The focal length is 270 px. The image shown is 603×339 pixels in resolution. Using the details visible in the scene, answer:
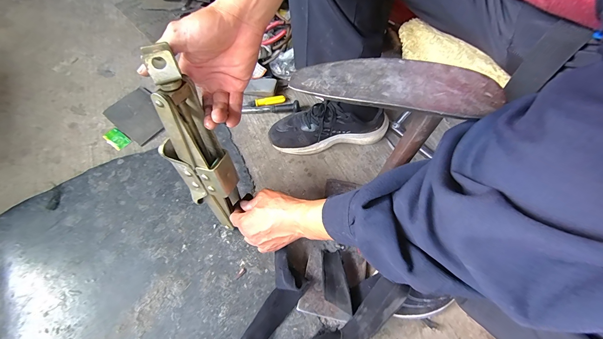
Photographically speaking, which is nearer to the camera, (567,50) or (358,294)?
(567,50)

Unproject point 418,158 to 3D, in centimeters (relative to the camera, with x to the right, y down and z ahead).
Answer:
(25.0, -2.4, 57.9)

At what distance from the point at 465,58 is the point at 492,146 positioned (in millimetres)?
292

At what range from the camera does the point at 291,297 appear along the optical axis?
43.2 centimetres

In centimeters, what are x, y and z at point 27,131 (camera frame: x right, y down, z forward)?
(-58.8, -8.1, 58.1)

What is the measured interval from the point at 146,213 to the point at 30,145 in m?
0.311

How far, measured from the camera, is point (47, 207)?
0.494 m

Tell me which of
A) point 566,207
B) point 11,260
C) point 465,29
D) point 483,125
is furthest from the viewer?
point 11,260

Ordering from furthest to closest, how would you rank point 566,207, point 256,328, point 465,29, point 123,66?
1. point 123,66
2. point 256,328
3. point 465,29
4. point 566,207

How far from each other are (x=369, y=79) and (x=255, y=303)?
0.383 meters

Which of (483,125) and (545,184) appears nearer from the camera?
(545,184)

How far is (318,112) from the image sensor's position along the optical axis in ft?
1.752

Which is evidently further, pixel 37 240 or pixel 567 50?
pixel 37 240

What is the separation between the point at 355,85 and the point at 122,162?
0.544 metres

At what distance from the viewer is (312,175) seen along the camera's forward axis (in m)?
0.564

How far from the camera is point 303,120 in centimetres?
55.8

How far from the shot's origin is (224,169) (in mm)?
379

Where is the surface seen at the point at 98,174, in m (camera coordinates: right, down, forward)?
(-0.404, 0.011, 0.538)

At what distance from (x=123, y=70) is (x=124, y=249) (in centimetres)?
47.3

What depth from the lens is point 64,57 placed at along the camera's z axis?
690mm

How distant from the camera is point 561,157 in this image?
0.116 meters

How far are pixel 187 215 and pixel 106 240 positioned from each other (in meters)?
0.138

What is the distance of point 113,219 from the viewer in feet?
1.625
